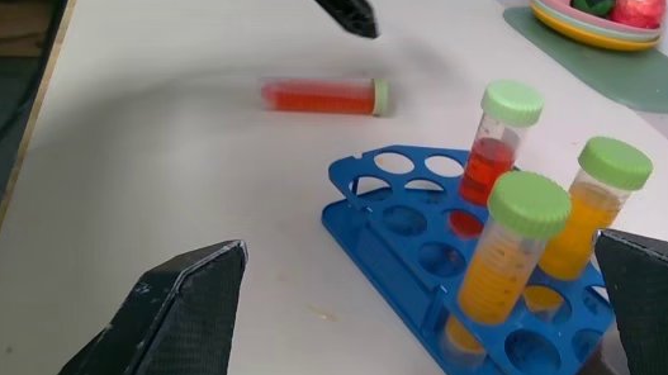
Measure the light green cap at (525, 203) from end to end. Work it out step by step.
Actual size: about 3.3 cm
Endpoints: (493, 190), (566, 219)
Size in pixels = sqrt((566 - 493)^2 + (219 - 190)^2) = 79 px
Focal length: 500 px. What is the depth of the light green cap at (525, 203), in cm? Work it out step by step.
Depth = focal length * actual size / size in pixels = 500 * 3.3 / 79 = 20.9 cm
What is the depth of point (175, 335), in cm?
6.8
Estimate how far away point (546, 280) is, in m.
0.283
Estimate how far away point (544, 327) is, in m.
0.254
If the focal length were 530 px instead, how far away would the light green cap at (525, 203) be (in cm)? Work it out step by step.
Depth = focal length * actual size / size in pixels = 530 * 3.3 / 79 = 22.1 cm
